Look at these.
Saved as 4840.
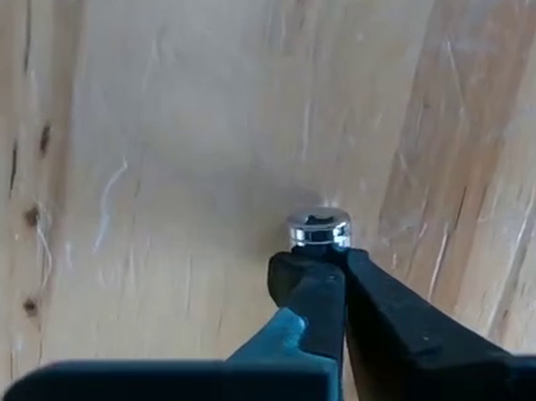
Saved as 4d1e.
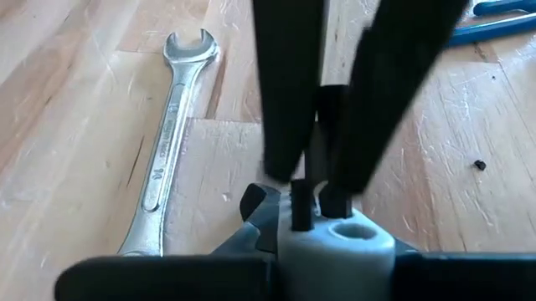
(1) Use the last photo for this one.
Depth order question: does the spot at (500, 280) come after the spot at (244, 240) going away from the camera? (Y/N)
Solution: N
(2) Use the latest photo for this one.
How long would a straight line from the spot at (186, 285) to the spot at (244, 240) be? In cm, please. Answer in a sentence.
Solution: The spot at (186, 285) and the spot at (244, 240) sit about 2.8 cm from each other.
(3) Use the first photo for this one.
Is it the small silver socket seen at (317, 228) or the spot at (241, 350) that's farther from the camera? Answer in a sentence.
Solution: Between the spot at (241, 350) and the small silver socket seen at (317, 228), the one that lies farther from the camera is the small silver socket seen at (317, 228).
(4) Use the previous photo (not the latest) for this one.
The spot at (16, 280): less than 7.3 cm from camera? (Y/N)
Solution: N
